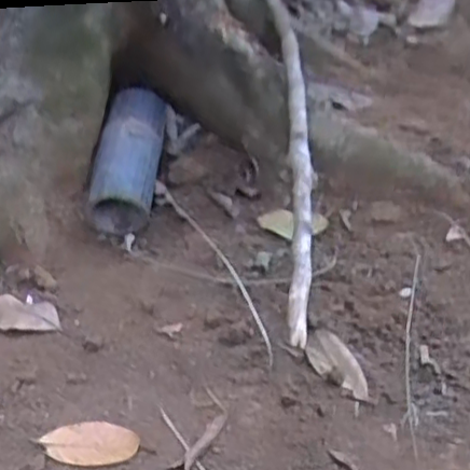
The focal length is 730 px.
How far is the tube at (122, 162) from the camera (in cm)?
109.9
